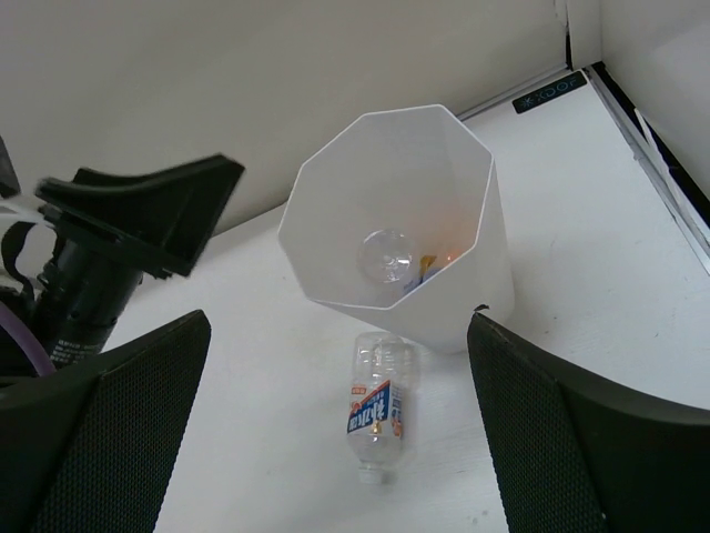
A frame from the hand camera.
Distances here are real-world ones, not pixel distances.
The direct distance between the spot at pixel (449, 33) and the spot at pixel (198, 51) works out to 36.6 cm.
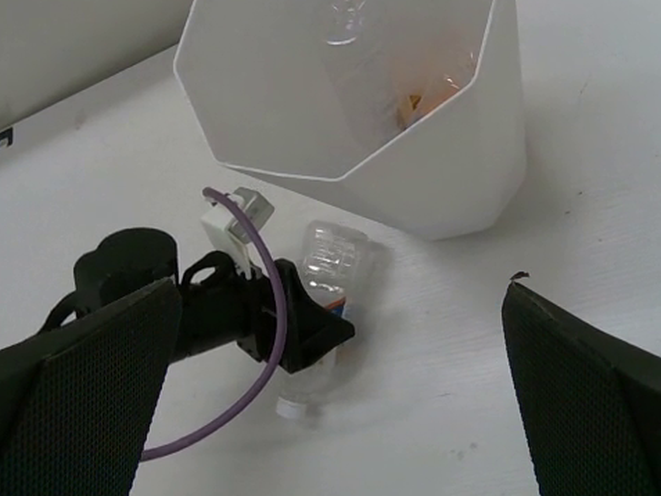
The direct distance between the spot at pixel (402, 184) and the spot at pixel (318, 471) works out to 36.2 cm.
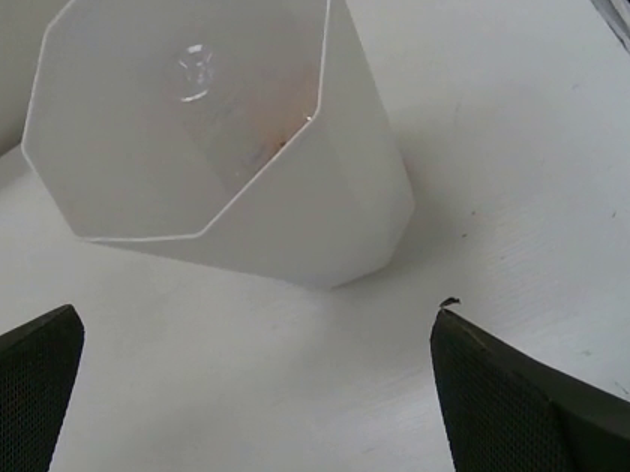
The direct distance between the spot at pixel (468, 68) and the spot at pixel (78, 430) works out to 57.0 cm.
